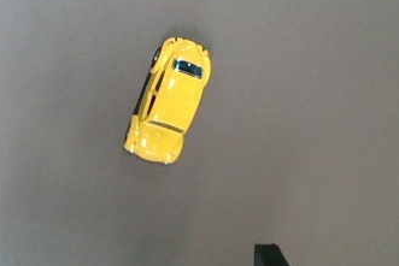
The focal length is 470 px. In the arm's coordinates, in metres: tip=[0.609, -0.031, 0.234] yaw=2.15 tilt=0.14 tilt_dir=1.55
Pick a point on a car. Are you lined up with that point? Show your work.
Car: pixel (170, 99)
Where the gripper would land: (101, 97)
Gap right in the picture ≈ 0.054 m
Gap up in the picture ≈ 0.004 m
Picture right, in the arm's axes = (cos(yaw), sin(yaw)) = (cos(2.15), sin(2.15)) = (-0.547, 0.837)
Picture up, in the arm's axes = (-sin(yaw), cos(yaw)) = (-0.837, -0.547)
Move = gap right × picture right + gap up × picture up = 0.054 × (-0.547, 0.837) + 0.004 × (-0.837, -0.547) = (-0.033, 0.043) m
Target = tip + move = (0.609, -0.031) + (-0.033, 0.043) = (0.576, 0.012) m
Distance to move = √((-0.033)² + 0.043²) = 0.054 m
Lined up (within 0.02 m)? 0.054 ≥ 0.02, so no
